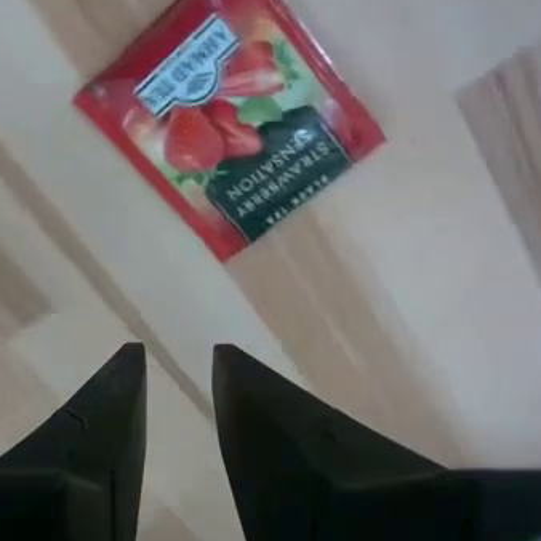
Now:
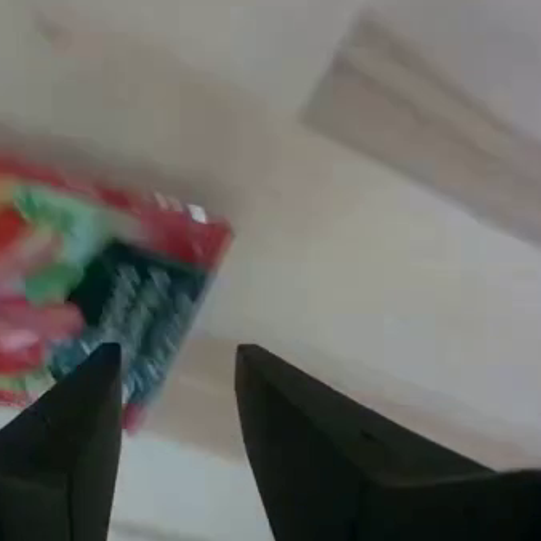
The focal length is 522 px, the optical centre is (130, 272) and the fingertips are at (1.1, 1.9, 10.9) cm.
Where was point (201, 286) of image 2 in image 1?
[340, 172]
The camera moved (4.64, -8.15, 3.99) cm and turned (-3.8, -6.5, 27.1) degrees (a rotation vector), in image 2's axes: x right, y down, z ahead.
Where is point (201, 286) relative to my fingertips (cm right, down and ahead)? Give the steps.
Same point in image 1: (340, 172)
Lens distortion: small
Corrected for the turn = (340, 172) rotated by (3.8, 6.5, -27.1) degrees = (332, 25)
Disparity in y = 25 - 286 = -261 px
Pixels from centre = 25 - 272 = -247 px
Depth = (focal length × move down - pixels from centre × move ahead) / disparity = (522 × (-8.15) - (-247) × 3.99) / (-261) = (-4254.3 - (-985.53)) / (-261) = -3268.77 / (-261) = 12.5 cm
Right of the camera = (x - centre x) × depth / focal length = (201 - 130) × 12.5 / 522 = 1.7 cm
Down from the camera = (y - centre y) × depth / focal length = (286 - 272) × 12.5 / 522 = 0.3 cm
Offset = (right, down, depth) - fingertips = (1.7, 0.3, 12.5) - (1.1, 1.9, 10.9) = (0.6, -1.6, 1.6) cm
Between the fingers? no
